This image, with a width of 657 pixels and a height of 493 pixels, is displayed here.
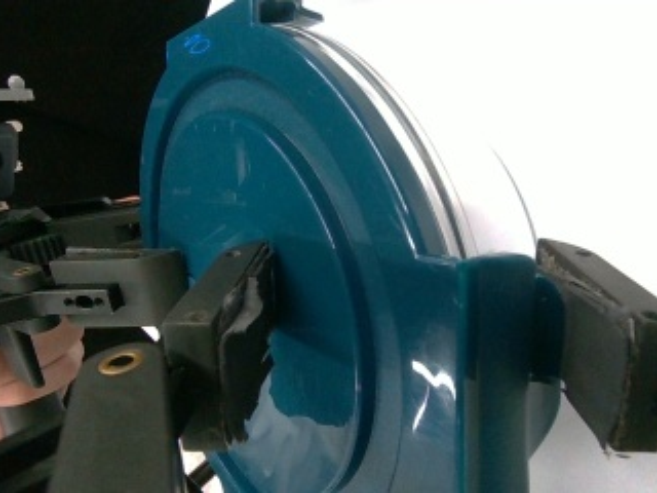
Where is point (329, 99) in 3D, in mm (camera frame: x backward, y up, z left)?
(-82, 27, 0)

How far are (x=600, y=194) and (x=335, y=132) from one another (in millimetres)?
117

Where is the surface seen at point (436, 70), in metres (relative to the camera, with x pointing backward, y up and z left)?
(-0.215, 0.086, -0.053)

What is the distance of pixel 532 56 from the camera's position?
0.179 m

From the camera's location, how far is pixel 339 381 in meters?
0.092

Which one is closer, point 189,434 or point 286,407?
point 189,434

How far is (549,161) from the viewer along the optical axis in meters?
0.167

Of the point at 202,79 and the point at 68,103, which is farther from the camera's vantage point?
the point at 68,103

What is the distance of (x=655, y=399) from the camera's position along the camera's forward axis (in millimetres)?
64

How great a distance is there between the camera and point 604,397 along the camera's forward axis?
0.069 m

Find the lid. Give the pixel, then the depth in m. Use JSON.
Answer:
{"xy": [241, 185], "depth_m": 0.114}

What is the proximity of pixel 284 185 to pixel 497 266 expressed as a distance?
0.047 metres

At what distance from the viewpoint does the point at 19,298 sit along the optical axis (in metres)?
0.140

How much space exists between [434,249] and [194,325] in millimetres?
40

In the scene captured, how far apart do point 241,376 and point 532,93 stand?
0.163 meters

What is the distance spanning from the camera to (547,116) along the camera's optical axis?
171 mm

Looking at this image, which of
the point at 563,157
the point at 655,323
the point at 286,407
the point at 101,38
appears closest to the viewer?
the point at 655,323

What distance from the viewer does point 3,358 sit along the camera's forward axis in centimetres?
19.0
